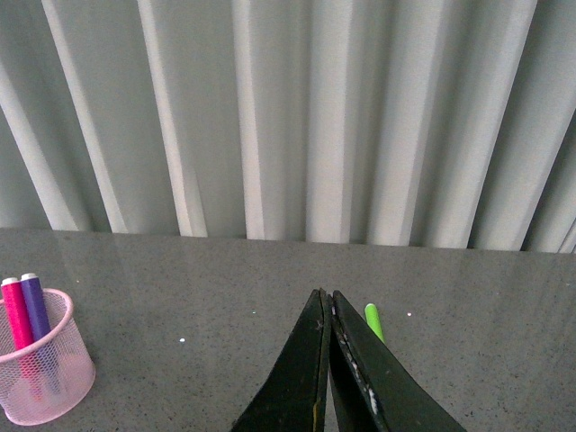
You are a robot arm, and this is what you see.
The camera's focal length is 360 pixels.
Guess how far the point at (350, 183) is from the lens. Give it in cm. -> 58 centimetres
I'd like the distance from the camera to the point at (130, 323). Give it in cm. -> 46 centimetres
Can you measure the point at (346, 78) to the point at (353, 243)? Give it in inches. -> 11 inches
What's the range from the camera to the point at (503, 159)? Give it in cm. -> 54 centimetres
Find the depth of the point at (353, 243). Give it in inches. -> 25 inches
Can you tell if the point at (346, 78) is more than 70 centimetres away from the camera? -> No
